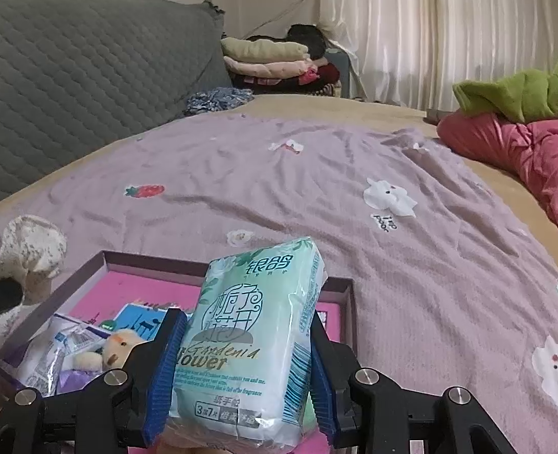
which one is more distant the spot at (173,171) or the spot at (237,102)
spot at (237,102)
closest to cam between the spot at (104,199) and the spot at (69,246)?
spot at (69,246)
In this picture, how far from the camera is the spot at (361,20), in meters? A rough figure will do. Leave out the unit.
2.14
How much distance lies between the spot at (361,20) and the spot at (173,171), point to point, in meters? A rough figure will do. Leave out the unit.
2.38
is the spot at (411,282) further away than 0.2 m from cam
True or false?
true
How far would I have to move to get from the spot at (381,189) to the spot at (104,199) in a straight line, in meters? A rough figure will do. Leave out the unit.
0.50
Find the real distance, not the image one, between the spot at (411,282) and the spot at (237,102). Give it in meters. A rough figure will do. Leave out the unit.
1.26
